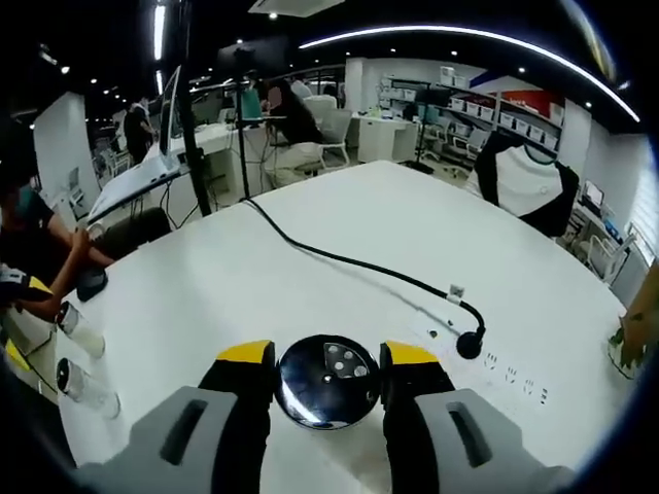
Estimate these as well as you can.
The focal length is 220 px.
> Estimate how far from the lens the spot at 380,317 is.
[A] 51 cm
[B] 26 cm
[B] 26 cm
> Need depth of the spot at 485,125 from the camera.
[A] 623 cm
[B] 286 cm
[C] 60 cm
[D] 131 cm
[B] 286 cm
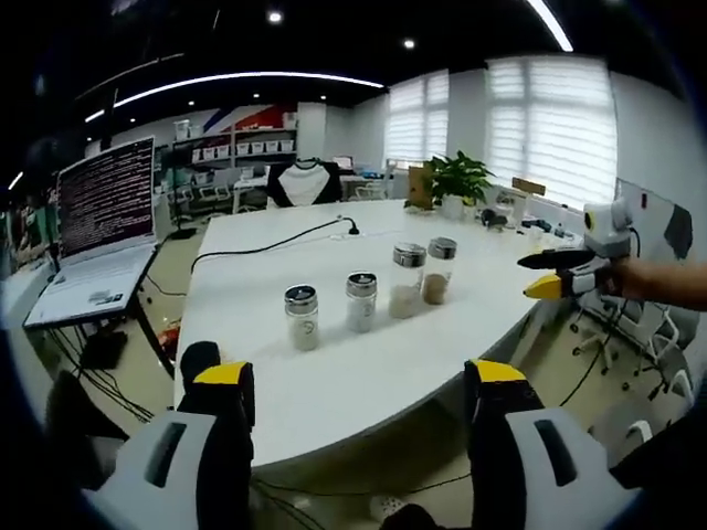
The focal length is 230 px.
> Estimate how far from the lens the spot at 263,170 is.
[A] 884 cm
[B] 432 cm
[B] 432 cm
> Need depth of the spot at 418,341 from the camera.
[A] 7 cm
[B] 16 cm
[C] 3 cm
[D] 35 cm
[D] 35 cm
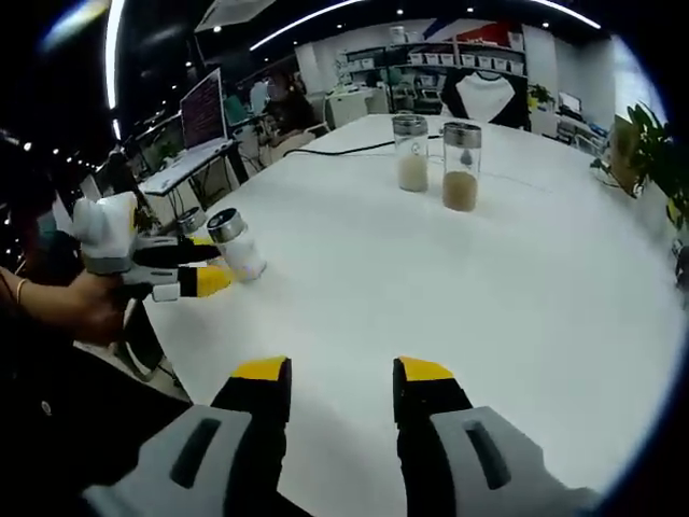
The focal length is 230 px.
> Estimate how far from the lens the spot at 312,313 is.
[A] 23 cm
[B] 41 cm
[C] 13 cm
[A] 23 cm
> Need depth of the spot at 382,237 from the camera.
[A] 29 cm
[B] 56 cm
[A] 29 cm
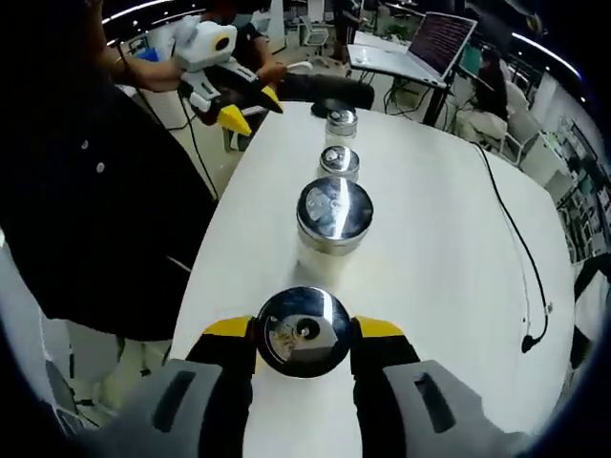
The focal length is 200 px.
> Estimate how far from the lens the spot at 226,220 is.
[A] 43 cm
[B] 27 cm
[B] 27 cm
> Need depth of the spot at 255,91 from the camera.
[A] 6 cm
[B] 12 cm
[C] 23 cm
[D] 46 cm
[C] 23 cm
